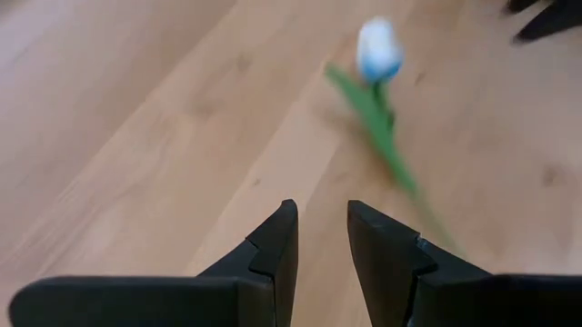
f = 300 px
Need depth of the stem near <391, 144> from the camera. I need it in mm. Roughly is fine. -> 231
Tell me the distance from the camera to the bud near <377, 50>. I need it in mm. Roughly is fine. -> 224
Give an estimate of the distance between the bud near <377, 50> and the stem near <391, 144>. I need it in mm. Roughly is fine. -> 73
How far into the scene is the surface at <284, 214>, counting from the camera (mm)? Roughly is fine. -> 90
Find out if the surface at <565, 145> is farther than 400 mm from the camera
(yes/no) -> no
How far does the surface at <49, 143> lie from the point of view of this shot (mm)? Roughly is fine. -> 193
